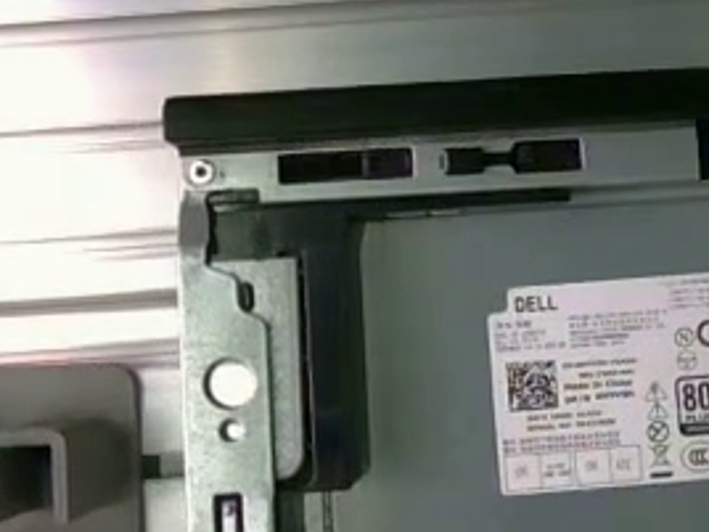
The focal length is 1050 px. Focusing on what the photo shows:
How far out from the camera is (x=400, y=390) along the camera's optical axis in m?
0.216

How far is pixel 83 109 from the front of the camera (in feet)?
1.291

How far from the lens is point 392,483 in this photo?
0.216 metres

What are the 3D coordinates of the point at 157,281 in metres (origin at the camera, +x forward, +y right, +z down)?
(0.388, -0.070, 0.006)

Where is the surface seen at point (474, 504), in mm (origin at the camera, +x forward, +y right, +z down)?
(214, 25, 49)

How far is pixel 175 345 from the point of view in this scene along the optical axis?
386 millimetres

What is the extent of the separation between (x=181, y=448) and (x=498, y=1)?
7.79 inches

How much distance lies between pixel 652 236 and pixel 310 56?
202mm

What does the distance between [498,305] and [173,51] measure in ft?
0.715

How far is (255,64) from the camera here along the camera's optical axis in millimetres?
388

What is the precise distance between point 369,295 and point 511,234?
1.26 inches

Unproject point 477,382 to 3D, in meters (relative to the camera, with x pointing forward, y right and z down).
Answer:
(0.215, 0.026, 0.024)

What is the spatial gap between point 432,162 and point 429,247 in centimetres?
1.8

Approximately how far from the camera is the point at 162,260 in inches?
15.26

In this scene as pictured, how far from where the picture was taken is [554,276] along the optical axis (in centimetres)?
21.4

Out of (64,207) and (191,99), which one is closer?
(191,99)

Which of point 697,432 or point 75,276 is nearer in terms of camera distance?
point 697,432

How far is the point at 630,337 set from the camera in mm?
212

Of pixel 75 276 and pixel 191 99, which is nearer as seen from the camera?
pixel 191 99

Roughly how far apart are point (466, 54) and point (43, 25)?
155 mm

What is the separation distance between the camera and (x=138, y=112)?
0.391m
